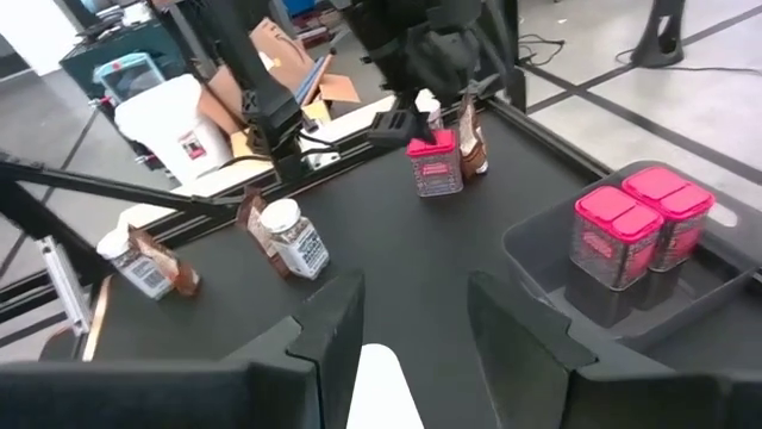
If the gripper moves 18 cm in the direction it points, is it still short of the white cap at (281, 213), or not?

Yep

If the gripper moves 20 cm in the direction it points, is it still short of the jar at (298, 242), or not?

Yep

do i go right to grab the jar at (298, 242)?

Nope

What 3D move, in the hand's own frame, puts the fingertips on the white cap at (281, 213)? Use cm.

You'd move 13.2 cm left, 10.3 cm down and 33.4 cm forward.

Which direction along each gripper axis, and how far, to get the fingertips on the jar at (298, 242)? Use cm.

Measured from the fingertips in the end effector's frame, the jar at (298, 242) lies 11.4 cm left, 13.8 cm down and 33.0 cm forward.

